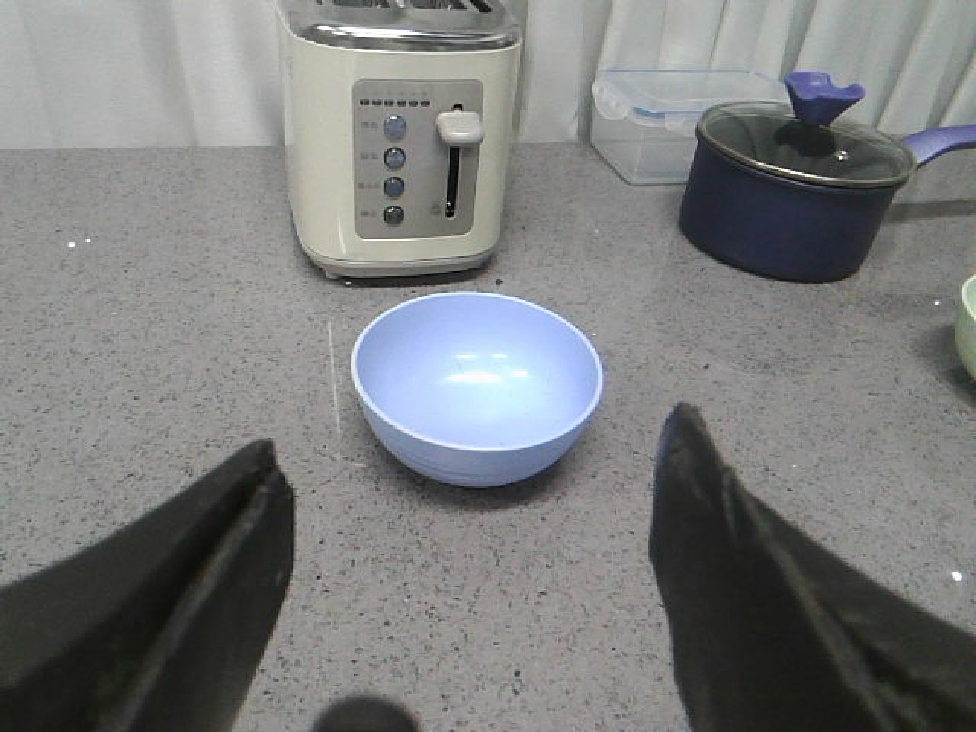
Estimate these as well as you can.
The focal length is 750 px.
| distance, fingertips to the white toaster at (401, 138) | 39.7 cm |
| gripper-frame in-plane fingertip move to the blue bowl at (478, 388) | 0.2 cm to the left and 11.7 cm down |
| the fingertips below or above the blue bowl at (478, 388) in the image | below |
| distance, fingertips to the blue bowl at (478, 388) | 33.7 cm |
